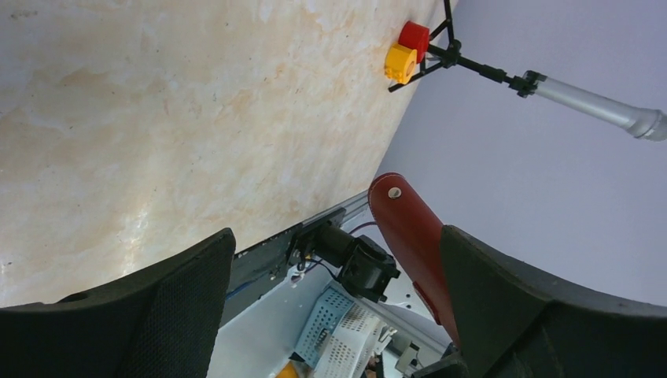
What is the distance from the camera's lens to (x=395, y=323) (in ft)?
3.044

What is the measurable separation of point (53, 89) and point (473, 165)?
757mm

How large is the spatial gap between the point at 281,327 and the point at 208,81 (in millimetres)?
635

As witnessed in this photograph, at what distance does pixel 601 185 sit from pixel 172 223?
0.778 meters

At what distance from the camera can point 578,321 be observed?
2.56 inches

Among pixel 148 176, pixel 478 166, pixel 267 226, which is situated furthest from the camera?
pixel 478 166

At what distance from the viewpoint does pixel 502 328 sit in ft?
0.308

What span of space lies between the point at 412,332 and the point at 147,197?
0.847 m

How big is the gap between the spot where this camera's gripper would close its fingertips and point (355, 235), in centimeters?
76.0

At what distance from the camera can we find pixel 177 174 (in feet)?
0.802

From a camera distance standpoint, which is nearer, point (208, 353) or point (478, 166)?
point (208, 353)

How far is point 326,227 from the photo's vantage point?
0.596m

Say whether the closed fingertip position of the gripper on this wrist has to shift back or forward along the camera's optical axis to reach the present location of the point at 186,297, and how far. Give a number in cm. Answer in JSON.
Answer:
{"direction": "back", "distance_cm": 5.2}

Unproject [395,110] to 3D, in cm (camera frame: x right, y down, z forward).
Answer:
(11.2, -15.6, 67.8)

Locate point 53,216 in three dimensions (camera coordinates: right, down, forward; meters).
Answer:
(-0.153, 0.014, 0.180)

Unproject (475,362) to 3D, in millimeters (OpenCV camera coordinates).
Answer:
(45, 57, 111)

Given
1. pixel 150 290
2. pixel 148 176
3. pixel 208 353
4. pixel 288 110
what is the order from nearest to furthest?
pixel 150 290, pixel 208 353, pixel 148 176, pixel 288 110

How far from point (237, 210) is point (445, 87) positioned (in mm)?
600

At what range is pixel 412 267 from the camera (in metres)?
0.170

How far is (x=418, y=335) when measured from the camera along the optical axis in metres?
0.907

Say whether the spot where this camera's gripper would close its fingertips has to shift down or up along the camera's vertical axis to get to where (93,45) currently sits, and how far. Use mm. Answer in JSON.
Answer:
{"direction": "up", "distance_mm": 86}

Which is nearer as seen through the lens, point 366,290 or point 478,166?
point 366,290

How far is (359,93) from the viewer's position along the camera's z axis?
1.541 feet

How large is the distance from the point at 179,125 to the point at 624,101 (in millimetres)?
784

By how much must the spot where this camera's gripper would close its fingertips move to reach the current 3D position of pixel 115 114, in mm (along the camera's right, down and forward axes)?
(-121, -59, 32)

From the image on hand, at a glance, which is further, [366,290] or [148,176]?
[366,290]

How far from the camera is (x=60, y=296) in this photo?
20.9cm
